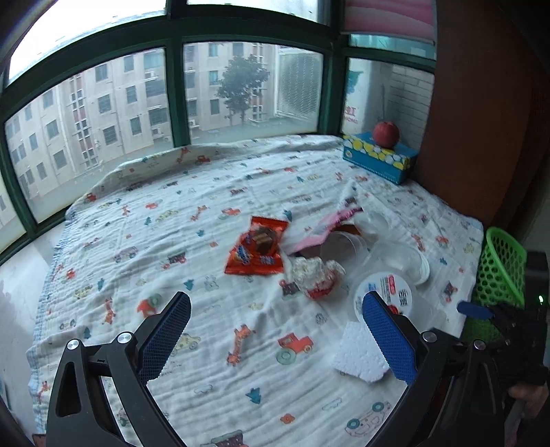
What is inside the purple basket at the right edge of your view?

The basket at the right edge is green, not purple.

How far away does the point at column 178, row 162 sit from the point where this was shot, in inches? Just the number.

21.8

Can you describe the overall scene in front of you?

A large surface covered with a white, patterned cloth sits beside wide windows with dark green frames, and a pale multi-storey building is visible outside. Several small items, including an orange-red packet and some white rounded objects, are grouped toward the right. A blue patterned box with a round red object on top stands near the far corner.

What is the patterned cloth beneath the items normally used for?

It is normally used to cover and protect a surface.

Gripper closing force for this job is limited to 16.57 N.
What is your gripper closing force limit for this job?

16.57 N

